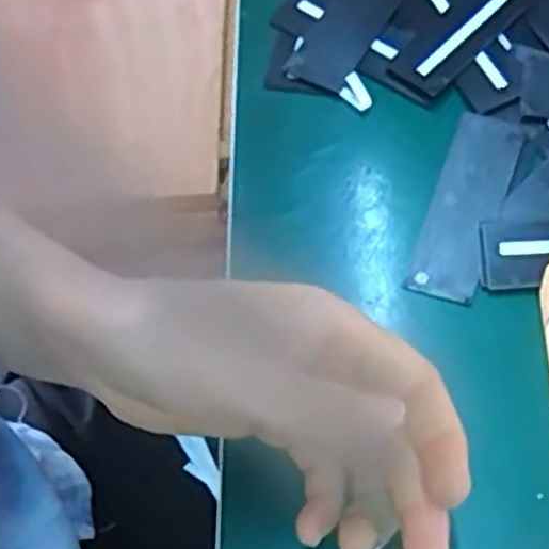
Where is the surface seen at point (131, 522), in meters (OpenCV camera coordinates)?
(-0.113, 0.195, 0.646)

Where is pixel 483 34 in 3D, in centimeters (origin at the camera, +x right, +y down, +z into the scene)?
(10.1, -11.3, 41.3)

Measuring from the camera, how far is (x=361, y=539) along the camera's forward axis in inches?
9.72

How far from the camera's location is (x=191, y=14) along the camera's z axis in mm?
969

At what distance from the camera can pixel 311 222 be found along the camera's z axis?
397mm

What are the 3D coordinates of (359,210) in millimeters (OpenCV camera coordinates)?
(40, -29, 394)

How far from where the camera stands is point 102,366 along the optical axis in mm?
259

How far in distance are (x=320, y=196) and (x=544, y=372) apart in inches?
5.40

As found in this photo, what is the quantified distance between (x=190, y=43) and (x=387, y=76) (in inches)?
22.77

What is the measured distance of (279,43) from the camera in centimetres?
43.0

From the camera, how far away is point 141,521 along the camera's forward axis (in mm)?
648

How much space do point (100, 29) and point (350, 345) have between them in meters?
0.833

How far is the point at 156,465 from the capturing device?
0.665m

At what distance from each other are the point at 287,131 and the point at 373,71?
50mm

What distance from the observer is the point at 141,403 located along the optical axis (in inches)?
10.20

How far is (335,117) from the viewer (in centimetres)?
40.3
